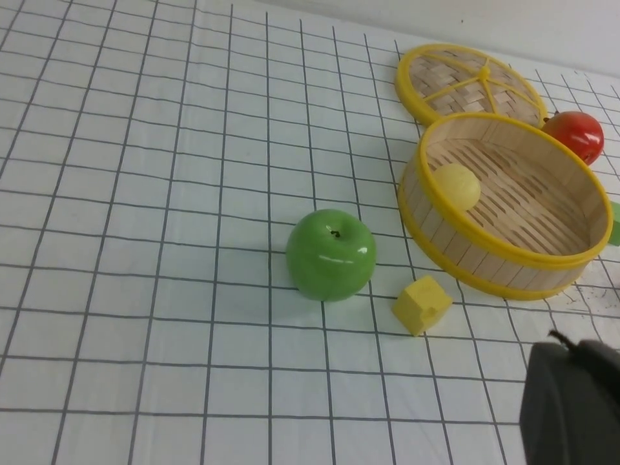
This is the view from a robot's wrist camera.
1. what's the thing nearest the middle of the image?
a green apple
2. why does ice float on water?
Ice is less dense than liquid water, so it floats.
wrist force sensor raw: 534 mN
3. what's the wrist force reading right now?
534 mN
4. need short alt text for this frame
Toy fruit and baskets on a white grid surface
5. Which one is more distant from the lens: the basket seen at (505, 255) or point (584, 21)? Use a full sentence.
In this photo, of the basket seen at (505, 255) and point (584, 21), the more distant one is point (584, 21).
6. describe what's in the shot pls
A green apple and a yellow block sit on a white gridded surface near a round yellow-rimmed basket, with a woven lid-like piece and a red fruit behind it and a dark gripper at the lower right.
